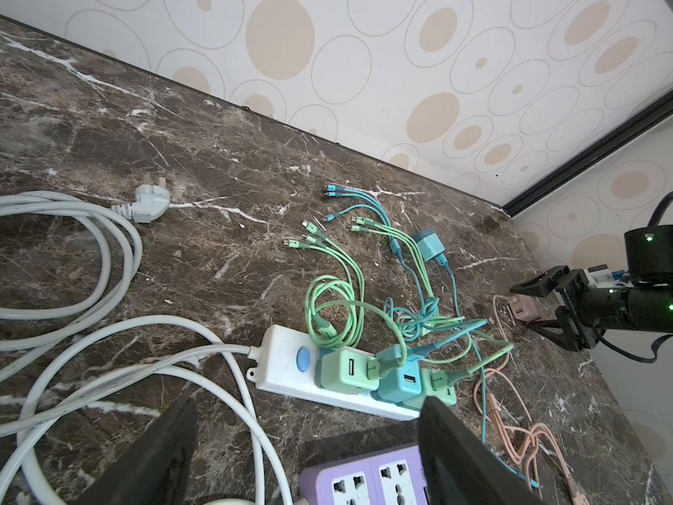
Tell me the distance from the camera to the spot at (239, 219). Measure in centimeters.
=> 33.9 cm
camera to the spot at (192, 305) distance pls
Measure in centimeters.
=> 26.0 cm
Less than 80 cm from the camera: is that where the spot at (621, 274) is? True or false?
=> true
Report the depth difference of the spot at (445, 218) with respect to the spot at (411, 33). Measure in centimeters.
=> 16.3 cm
What is the distance between the camera and the spot at (205, 289), in centimeters?
=> 27.4 cm
Report the depth value at the spot at (515, 76). Measure in centimeters.
=> 56.5 cm
Distance of the spot at (411, 33) relative to the spot at (192, 305), in centimeters?
=> 49.5 cm
